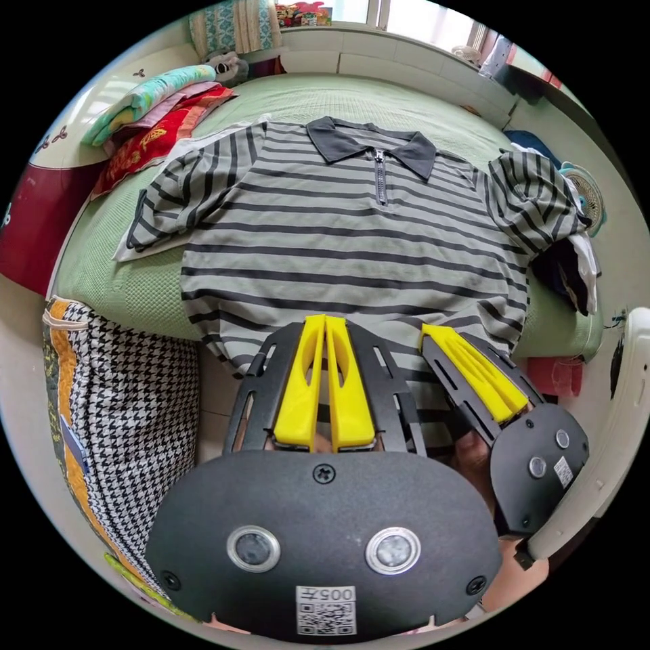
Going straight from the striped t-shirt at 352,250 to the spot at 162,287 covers 12.3 inches.
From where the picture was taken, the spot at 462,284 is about 9.7 inches away.
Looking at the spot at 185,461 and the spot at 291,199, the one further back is the spot at 185,461.
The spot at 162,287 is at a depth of 9.5 inches.
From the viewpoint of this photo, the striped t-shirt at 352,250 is 10.0 inches away.
